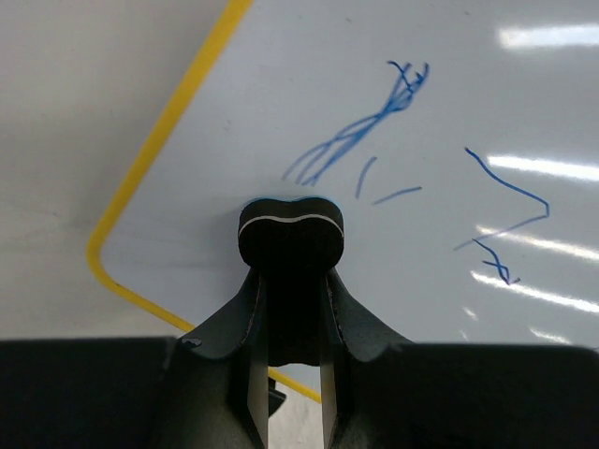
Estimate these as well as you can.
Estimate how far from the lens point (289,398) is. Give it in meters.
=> about 0.213 meters
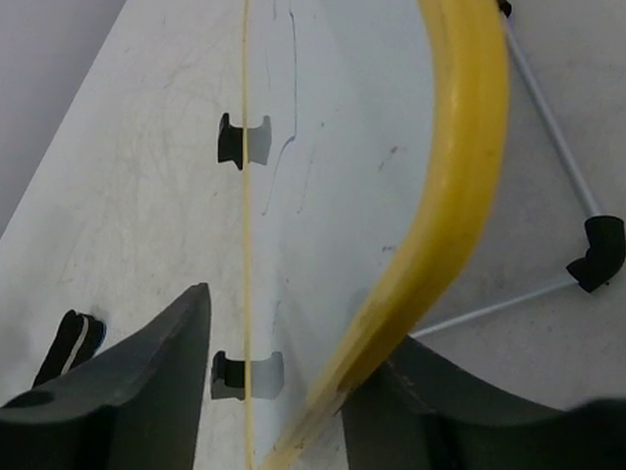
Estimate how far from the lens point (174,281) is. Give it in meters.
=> about 0.349 meters
